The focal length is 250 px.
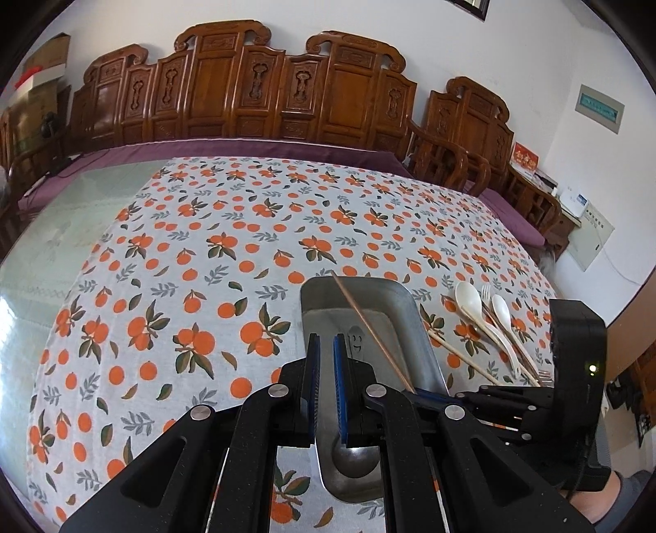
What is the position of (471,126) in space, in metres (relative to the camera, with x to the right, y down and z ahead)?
(0.876, -0.928, 1.148)

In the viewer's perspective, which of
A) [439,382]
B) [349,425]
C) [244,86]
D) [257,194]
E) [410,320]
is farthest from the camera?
[244,86]

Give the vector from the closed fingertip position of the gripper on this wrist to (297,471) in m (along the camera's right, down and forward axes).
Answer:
(-0.026, 0.129, 0.038)

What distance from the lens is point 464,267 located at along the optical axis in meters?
0.422

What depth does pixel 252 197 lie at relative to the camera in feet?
1.462

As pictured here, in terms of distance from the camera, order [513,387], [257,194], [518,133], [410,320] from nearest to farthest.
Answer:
[513,387]
[410,320]
[257,194]
[518,133]

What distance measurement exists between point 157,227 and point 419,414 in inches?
17.01

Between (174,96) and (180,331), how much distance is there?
1.336 metres

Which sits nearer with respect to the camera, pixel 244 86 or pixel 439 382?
pixel 439 382

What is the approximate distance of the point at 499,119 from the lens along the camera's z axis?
1112mm

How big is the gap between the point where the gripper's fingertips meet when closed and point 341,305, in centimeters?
16.5

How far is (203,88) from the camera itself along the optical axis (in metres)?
0.881

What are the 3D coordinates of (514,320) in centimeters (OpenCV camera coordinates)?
(33.1, 7.3, 35.2)

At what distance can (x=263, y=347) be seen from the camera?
0.809 ft

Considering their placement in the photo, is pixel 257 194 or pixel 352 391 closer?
pixel 352 391

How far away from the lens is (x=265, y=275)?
31.8 centimetres

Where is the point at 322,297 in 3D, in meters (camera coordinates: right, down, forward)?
(-0.005, 0.021, 0.278)

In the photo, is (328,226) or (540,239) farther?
(540,239)

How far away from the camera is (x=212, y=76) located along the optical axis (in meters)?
0.853

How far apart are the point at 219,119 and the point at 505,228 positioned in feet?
4.322

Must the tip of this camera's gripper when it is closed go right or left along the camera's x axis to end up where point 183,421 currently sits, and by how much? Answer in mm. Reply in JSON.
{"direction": "left", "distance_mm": 45}

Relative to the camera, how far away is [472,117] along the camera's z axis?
3.648ft

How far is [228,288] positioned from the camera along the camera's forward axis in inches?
11.48

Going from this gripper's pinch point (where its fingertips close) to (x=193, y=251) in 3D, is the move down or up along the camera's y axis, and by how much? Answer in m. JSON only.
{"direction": "up", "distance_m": 0.074}

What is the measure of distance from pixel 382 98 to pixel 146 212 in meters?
1.231

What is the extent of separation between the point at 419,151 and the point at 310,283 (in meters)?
1.065

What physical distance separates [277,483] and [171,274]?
0.896 ft
